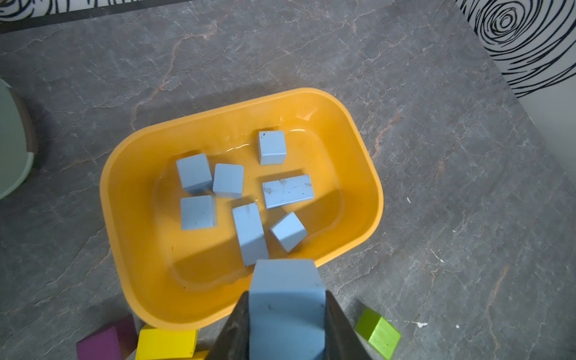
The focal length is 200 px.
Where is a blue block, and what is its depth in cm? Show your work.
Location: (286, 294)
Opposite edges: (249, 309), (324, 309)
Apparent span = 324 − 249 = 75 px
Physical span ≈ 3.0 cm
Distance = focal length × physical span / apparent span = 200 × 3.0 / 75 = 8.0 cm
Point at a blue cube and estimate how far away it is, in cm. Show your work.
Location: (271, 139)
Opposite edges: (259, 148), (285, 146)
Apparent span = √((285 − 259)² + (148 − 146)²) = 26 px
Physical span ≈ 3.1 cm
Distance = focal length × physical span / apparent span = 200 × 3.1 / 26 = 23.8 cm
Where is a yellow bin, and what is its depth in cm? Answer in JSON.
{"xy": [184, 275], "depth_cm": 21.4}
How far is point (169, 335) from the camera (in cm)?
19.3
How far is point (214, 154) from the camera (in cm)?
24.4
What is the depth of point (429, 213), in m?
0.297
